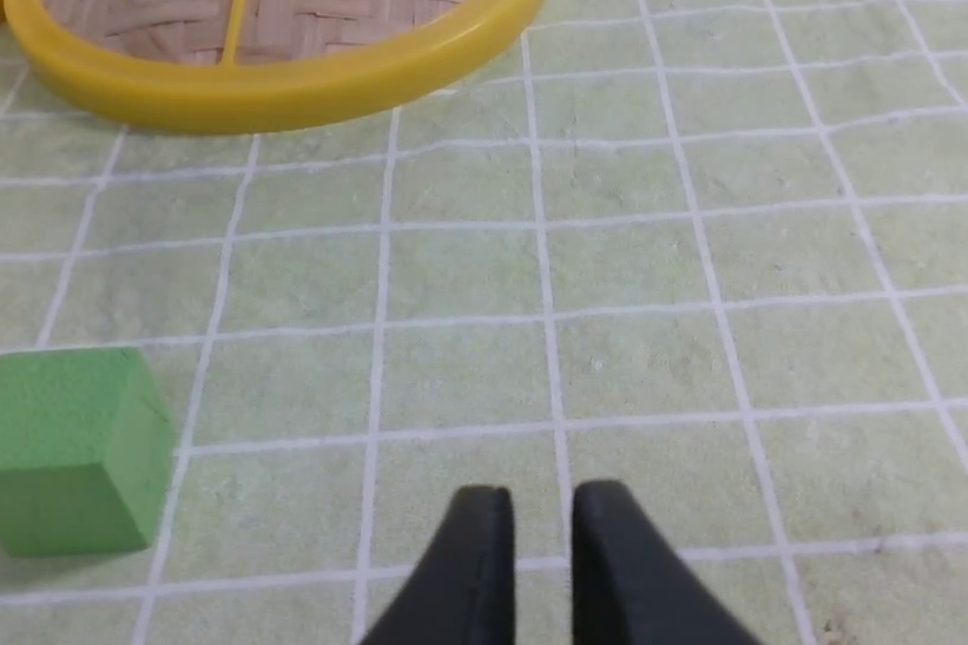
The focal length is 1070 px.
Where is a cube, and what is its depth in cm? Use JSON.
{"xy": [61, 469], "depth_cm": 23.1}
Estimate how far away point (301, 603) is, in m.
0.24
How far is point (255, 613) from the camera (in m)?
0.24
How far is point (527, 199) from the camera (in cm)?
34.2
